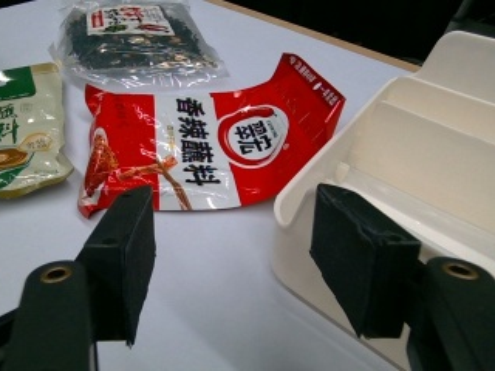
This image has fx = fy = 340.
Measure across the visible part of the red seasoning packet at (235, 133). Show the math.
Real size: about 17.5 cm
Opposite edges: (90, 157), (337, 118)
Size in pixels = sqrt((337 - 90)^2 + (157 - 118)^2) = 250 px
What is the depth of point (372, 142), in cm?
25.1
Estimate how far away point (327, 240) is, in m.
0.089
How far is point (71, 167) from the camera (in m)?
0.262
